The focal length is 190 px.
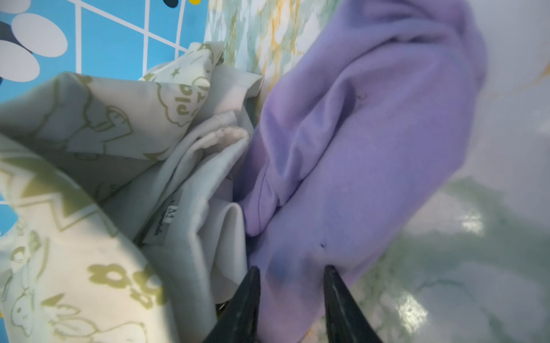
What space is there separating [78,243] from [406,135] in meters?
0.12

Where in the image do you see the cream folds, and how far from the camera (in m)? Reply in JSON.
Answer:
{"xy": [89, 149], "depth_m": 0.094}

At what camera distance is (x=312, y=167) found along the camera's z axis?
9.3cm

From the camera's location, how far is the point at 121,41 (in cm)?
26.7

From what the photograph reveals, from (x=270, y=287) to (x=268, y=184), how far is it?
0.05m

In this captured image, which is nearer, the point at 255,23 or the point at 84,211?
the point at 84,211

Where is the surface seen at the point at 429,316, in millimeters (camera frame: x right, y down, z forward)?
(62, 62, 85)

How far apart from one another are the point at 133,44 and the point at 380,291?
39.4 cm

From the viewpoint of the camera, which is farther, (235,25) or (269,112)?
(235,25)

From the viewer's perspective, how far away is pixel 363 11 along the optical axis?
0.07 m

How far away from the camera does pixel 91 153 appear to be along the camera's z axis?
0.10 m

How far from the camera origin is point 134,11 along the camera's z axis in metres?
0.26

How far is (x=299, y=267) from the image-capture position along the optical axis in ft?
0.29

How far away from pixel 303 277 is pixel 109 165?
4.64 inches

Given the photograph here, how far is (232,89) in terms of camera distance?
14.3 cm

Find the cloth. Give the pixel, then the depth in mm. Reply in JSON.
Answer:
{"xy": [371, 133], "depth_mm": 74}

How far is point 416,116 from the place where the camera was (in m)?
0.07

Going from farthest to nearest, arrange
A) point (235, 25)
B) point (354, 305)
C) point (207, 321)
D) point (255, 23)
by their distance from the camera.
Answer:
1. point (235, 25)
2. point (255, 23)
3. point (207, 321)
4. point (354, 305)

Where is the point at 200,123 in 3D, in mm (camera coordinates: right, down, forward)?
(-59, -27, 127)
